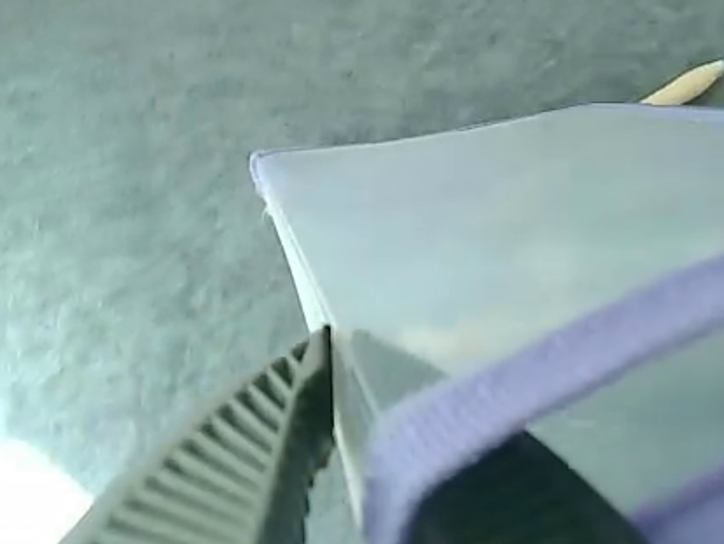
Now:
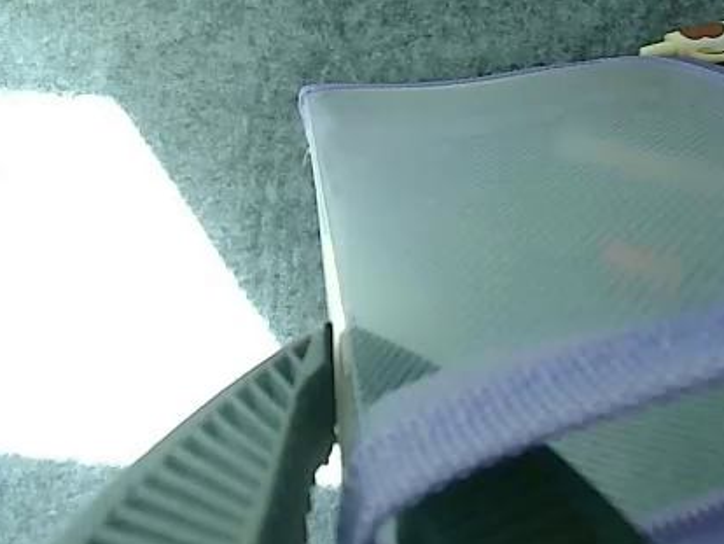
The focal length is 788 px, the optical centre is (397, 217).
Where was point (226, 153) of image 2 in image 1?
[122, 459]
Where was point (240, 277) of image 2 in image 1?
out of view
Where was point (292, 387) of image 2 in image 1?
on the gripper
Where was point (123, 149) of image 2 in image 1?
[31, 491]
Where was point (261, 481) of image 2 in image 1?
on the gripper
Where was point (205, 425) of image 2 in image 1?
on the gripper
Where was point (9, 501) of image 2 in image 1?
out of view
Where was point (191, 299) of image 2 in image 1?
out of view
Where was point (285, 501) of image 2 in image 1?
on the gripper
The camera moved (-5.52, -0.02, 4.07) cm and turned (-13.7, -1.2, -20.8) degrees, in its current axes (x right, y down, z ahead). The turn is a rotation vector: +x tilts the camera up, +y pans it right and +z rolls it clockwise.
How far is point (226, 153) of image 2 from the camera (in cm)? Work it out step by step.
Match in image 1: (122, 459)
Lens distortion: small
With the camera's turn undone = (122, 459) rotated by (13.7, 1.2, 20.8) degrees = (115, 162)
Parallax in x = 115 - 226 = -111 px
Pixels from centre = 115 - 397 = -282 px
Depth = (focal length * move right - pixels from centre * move ahead) / parallax = (788 * (-5.52) - (-282) * 4.07) / (-111) = (-4349.76 - (-1147.74)) / (-111) = -3202.02 / (-111) = 28.8 cm
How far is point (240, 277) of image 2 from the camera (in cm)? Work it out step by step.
Match in image 1: out of view, so can't triangulate
Depth by eye ~ 28.5 cm
